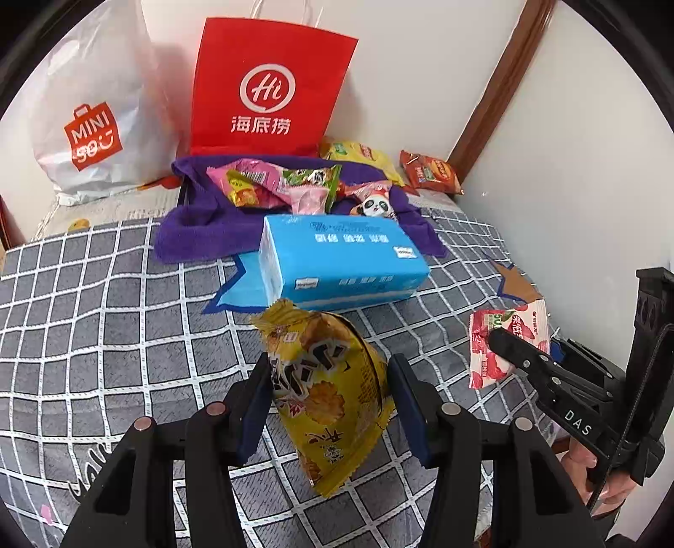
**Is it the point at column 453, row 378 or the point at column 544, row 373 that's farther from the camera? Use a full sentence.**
As for the point at column 453, row 378 and the point at column 544, row 373, the farther away is the point at column 453, row 378.

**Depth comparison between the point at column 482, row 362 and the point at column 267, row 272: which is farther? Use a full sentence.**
Between the point at column 482, row 362 and the point at column 267, row 272, the more distant from the lens is the point at column 267, row 272.

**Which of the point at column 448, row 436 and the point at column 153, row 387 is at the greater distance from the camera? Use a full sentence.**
Between the point at column 448, row 436 and the point at column 153, row 387, the one lying at greater depth is the point at column 153, row 387.

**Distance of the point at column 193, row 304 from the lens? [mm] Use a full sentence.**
The point at column 193, row 304 appears at a camera distance of 213 mm.

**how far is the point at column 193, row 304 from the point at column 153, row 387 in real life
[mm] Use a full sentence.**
The point at column 193, row 304 lies at a distance from the point at column 153, row 387 of about 86 mm.

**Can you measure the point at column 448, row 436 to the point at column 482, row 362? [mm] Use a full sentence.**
distance from the point at column 448, row 436 to the point at column 482, row 362 is roughly 129 mm

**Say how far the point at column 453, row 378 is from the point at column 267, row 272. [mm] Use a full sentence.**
The distance from the point at column 453, row 378 to the point at column 267, row 272 is 211 mm.

